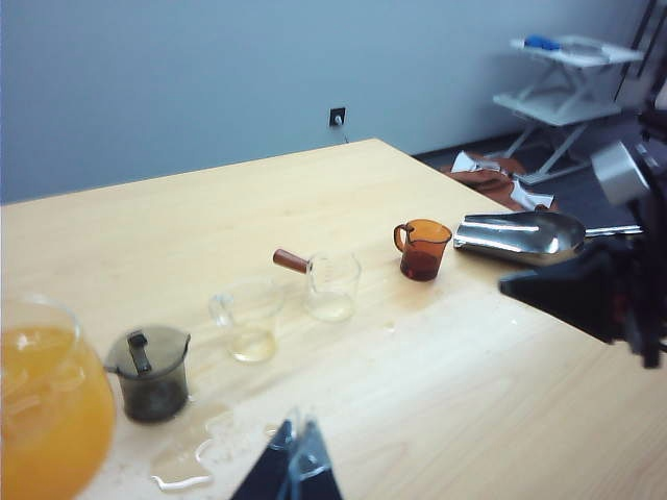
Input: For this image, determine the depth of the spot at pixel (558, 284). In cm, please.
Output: ~32cm
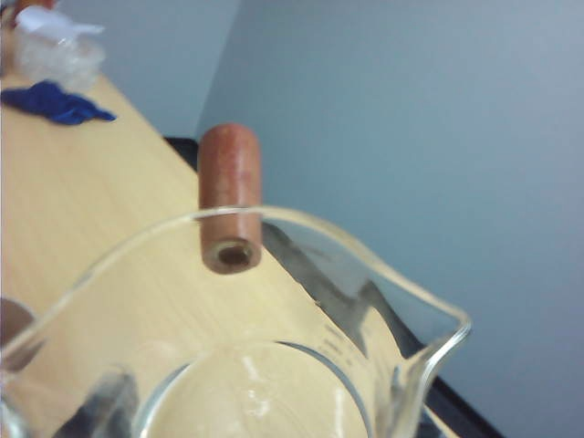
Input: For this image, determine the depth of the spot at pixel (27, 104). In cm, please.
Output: ~70cm
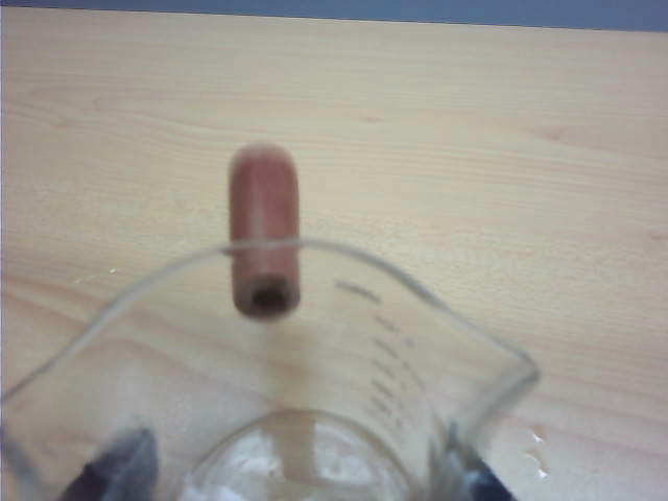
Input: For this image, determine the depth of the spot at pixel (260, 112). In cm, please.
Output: ~27cm
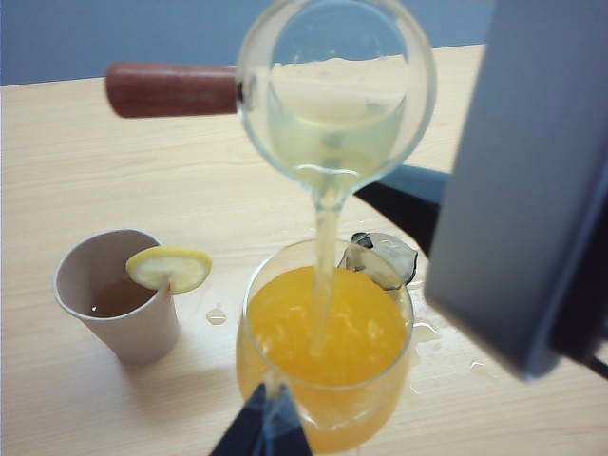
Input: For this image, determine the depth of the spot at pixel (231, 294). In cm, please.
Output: ~39cm
